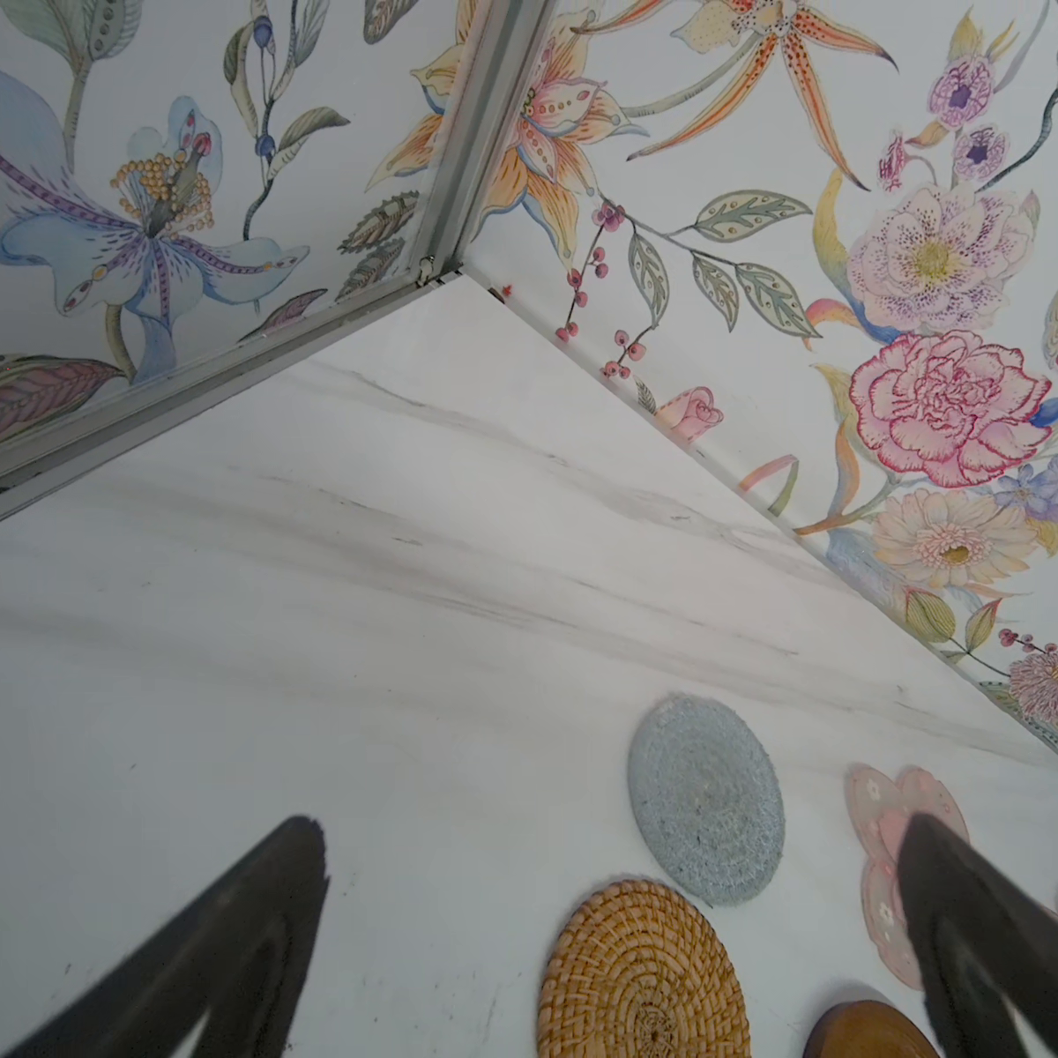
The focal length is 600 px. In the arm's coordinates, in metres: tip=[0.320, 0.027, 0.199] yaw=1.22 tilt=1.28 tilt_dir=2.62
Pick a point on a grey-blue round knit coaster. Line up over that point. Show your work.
Grey-blue round knit coaster: at (700, 769)
Spot straight below the gripper: (343, 1013)
Gap right in the image ~ 0.169 m
Gap up in the image ~ 0.112 m
Image right, in the arm's axes = (cos(yaw), sin(yaw)) = (cos(1.22), sin(1.22)) = (0.344, 0.939)
Image up, in the arm's axes = (-sin(yaw), cos(yaw)) = (-0.939, 0.344)
Move = gap right * image right + gap up * image up = 0.169 * (0.344, 0.939) + 0.112 * (-0.939, 0.344) = (-0.047, 0.197) m
New position = tip + move = (0.320, 0.027) + (-0.047, 0.197) = (0.273, 0.224) m
Distance to move = sqrt((-0.047)**2 + 0.197**2) = 0.203 m
Lined up to begin with (within 0.02 m)? 0.203 >= 0.02, so no
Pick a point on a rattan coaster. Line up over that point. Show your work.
Rattan coaster: at (641, 994)
Spot straight below the gripper: (343, 1013)
Gap right in the image ~ 0.124 m
Gap up in the image ~ 0.010 m
Image right, in the arm's axes = (cos(yaw), sin(yaw)) = (cos(1.22), sin(1.22)) = (0.344, 0.939)
Image up, in the arm's axes = (-sin(yaw), cos(yaw)) = (-0.939, 0.344)
Move = gap right * image right + gap up * image up = 0.124 * (0.344, 0.939) + 0.010 * (-0.939, 0.344) = (0.033, 0.120) m
New position = tip + move = (0.320, 0.027) + (0.033, 0.120) = (0.353, 0.147) m
Distance to move = sqrt(0.033**2 + 0.120**2) = 0.124 m
Lined up to begin with (within 0.02 m)? 0.124 >= 0.02, so no
